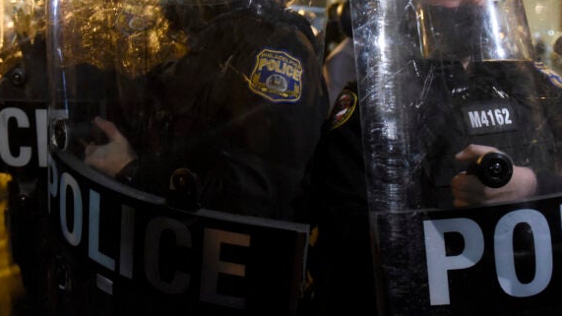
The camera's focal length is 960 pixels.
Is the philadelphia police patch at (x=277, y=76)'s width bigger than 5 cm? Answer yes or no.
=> Yes.
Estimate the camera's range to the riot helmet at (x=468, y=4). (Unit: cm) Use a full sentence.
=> In camera coordinates, the riot helmet at (x=468, y=4) has a depth of 202.2 cm.
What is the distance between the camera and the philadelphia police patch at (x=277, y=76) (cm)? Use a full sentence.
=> The philadelphia police patch at (x=277, y=76) sits 218.7 cm from the camera.
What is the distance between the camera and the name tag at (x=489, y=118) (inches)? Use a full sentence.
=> The name tag at (x=489, y=118) lies at roughly 77.6 in from the camera.
